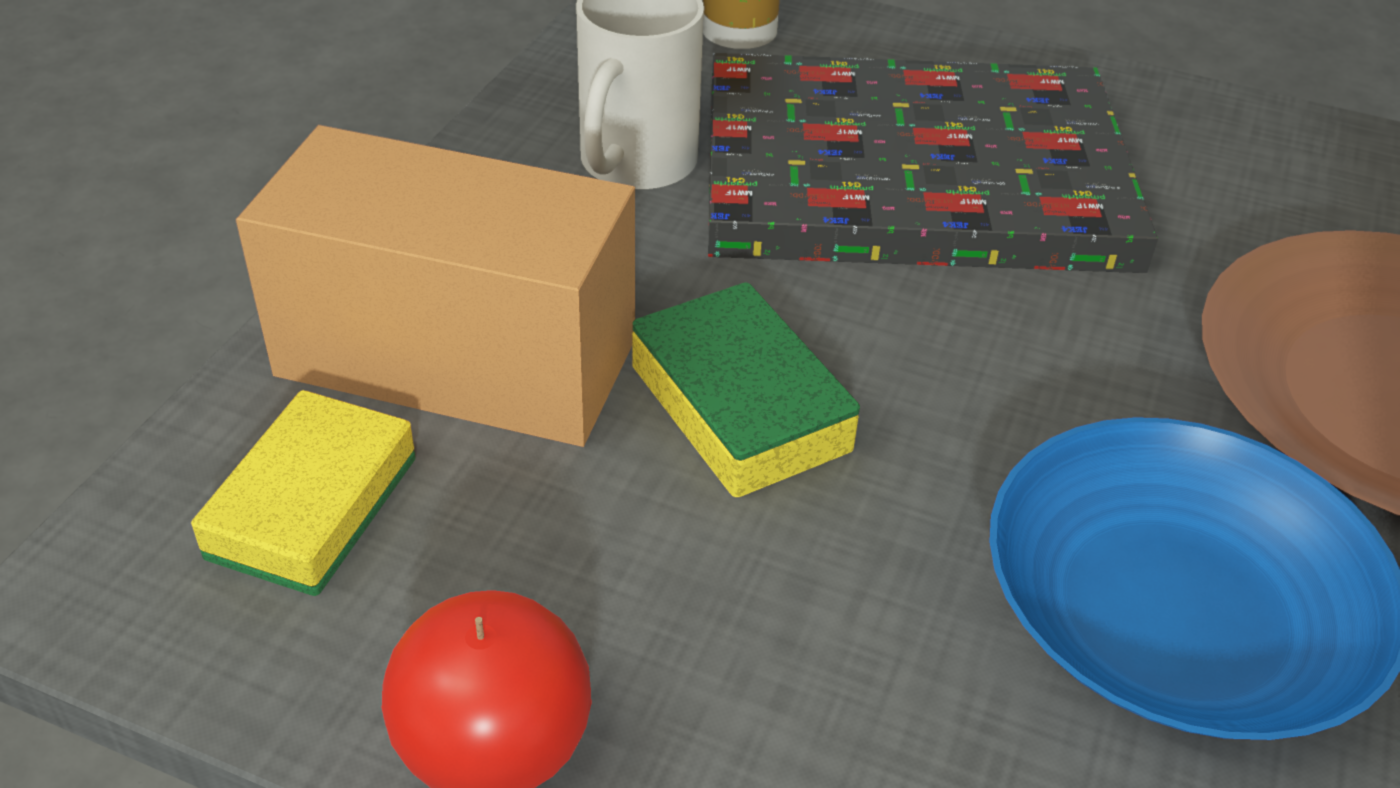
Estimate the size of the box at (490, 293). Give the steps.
Actual size ≈ 18.9 cm
Edge pixels: (242, 245), (632, 321)
Apparent size = √((632 − 242)² + (321 − 245)²) = 397 px
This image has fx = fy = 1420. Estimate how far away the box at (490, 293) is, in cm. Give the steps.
Depth = focal length × actual size / apparent size = 1420 × 18.9 / 397 = 67.6 cm
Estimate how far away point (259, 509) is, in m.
0.62
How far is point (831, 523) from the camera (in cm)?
65.9
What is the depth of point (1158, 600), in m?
0.63
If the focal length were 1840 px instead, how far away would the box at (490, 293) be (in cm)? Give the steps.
Depth = focal length × actual size / apparent size = 1840 × 18.9 / 397 = 87.6 cm
